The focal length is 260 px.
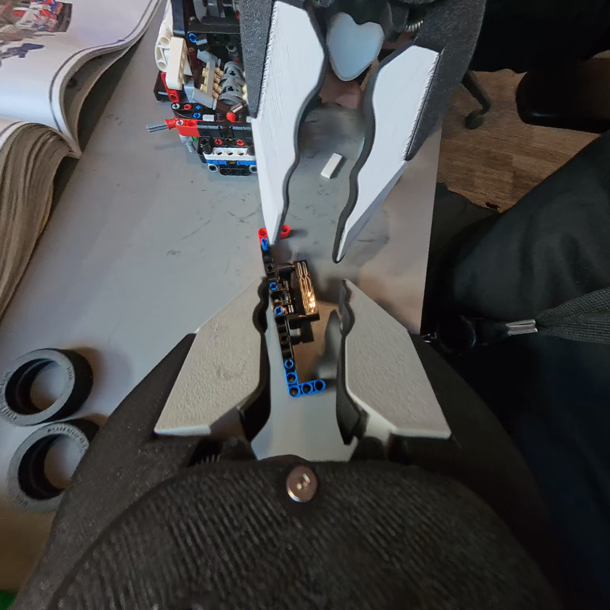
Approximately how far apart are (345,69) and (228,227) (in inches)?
4.70

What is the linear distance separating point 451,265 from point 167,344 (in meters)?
0.241

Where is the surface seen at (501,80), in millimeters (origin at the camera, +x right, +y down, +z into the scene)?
(934, -1067, 1219)

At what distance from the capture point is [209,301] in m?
0.178

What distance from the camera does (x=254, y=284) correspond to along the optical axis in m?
0.124

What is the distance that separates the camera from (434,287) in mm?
240

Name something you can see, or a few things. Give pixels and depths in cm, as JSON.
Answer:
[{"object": "blue L-piece", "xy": [305, 388], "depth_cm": 15.5}, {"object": "small sub-assembly", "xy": [288, 313], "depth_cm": 15.7}, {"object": "large part-built model", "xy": [211, 99], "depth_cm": 18.3}]

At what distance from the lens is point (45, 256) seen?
0.592ft

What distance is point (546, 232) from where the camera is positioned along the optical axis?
17.4 cm

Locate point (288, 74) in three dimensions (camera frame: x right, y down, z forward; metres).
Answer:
(-0.007, -0.102, 0.114)

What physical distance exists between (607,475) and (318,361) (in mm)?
153

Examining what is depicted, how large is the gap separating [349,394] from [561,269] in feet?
0.581

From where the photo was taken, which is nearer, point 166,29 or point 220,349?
point 220,349

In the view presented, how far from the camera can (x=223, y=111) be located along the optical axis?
19.0 centimetres

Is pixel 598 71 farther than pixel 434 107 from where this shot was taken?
Yes

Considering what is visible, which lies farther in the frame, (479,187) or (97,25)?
(479,187)

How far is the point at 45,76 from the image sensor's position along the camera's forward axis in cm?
18.0

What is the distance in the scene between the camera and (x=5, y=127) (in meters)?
0.158
